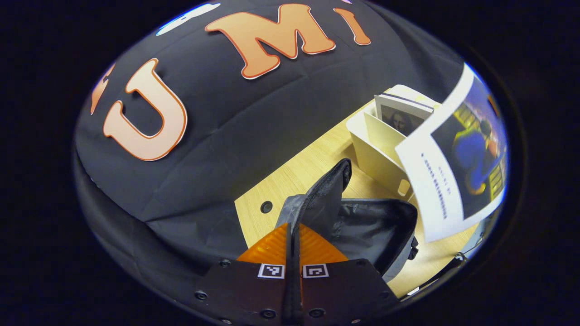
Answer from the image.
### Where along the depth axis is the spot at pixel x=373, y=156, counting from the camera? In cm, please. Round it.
32 centimetres

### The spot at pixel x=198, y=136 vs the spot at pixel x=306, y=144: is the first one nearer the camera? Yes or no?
Yes

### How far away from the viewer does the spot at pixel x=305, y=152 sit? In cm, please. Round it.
64 centimetres

